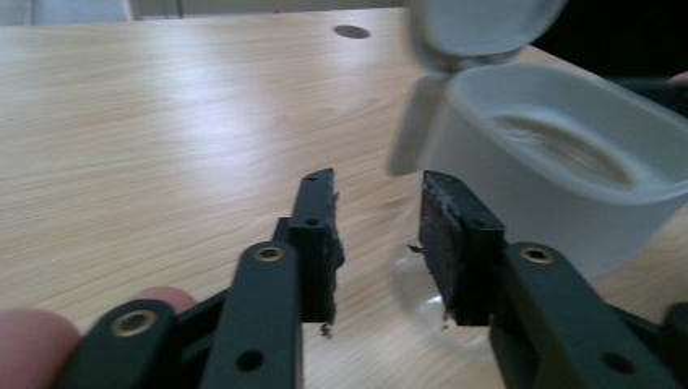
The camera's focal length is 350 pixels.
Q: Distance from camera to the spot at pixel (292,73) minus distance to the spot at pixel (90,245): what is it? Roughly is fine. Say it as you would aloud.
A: seventeen centimetres
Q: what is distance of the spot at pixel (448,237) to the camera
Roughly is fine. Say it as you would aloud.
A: nine centimetres
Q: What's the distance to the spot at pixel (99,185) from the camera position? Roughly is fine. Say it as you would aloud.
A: twenty centimetres
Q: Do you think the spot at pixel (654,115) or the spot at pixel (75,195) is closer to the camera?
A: the spot at pixel (654,115)
